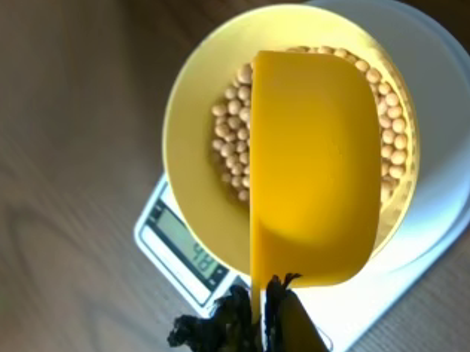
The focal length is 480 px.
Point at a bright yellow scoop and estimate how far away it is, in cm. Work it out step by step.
Position in the image: (314, 124)
Endpoints: (315, 55), (315, 284)
Apparent size = 284 - 55 = 229 px
True size ≈ 5.7 cm
Depth = focal length · true size / apparent size = 480 · 5.7 / 229 = 11.9 cm
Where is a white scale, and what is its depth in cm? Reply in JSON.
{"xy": [347, 305], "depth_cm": 25.6}
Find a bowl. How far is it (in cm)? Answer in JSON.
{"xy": [284, 27], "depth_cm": 21.3}
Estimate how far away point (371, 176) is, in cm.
11.8
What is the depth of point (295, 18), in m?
0.204
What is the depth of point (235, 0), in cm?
30.3
